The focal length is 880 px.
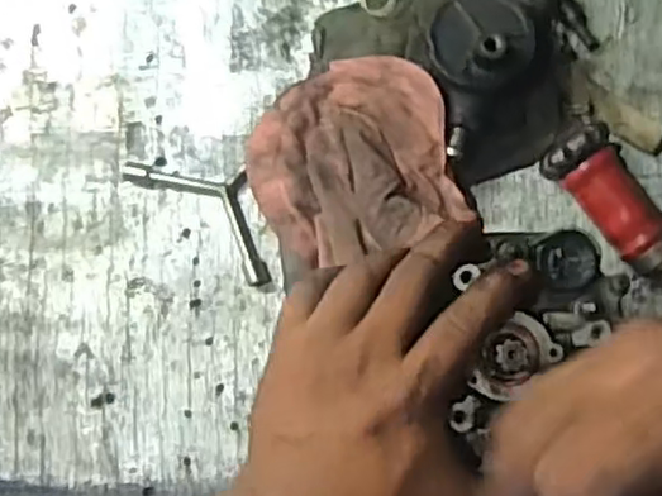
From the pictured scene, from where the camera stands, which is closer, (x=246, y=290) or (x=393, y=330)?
(x=393, y=330)

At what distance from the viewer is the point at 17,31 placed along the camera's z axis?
0.668 meters

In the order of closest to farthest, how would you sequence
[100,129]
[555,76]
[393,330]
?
[393,330] < [555,76] < [100,129]

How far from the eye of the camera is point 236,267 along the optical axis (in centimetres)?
61.9

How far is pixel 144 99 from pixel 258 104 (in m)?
0.085

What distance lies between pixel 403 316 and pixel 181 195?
270 mm

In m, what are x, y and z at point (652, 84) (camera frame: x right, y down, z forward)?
(0.220, -0.112, 0.594)

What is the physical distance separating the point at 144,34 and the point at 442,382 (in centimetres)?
38.6

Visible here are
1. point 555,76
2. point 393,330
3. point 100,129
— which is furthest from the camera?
point 100,129

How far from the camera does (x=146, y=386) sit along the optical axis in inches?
24.39

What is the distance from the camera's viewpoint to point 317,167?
0.603 metres

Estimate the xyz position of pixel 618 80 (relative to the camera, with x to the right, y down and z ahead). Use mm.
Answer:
(198, -116, 597)

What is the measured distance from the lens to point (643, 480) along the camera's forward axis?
0.202 m

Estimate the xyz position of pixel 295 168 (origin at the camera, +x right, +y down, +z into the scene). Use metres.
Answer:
(-0.024, -0.055, 0.604)

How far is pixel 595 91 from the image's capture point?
1.960 ft

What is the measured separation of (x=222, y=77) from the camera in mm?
640

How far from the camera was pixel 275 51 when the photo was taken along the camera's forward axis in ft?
2.084

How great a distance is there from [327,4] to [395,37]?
0.197 ft

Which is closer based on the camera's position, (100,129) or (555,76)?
(555,76)

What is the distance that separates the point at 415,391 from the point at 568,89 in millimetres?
286

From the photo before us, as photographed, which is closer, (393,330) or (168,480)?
(393,330)

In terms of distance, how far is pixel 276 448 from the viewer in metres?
0.424

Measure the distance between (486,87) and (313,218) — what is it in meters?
0.146
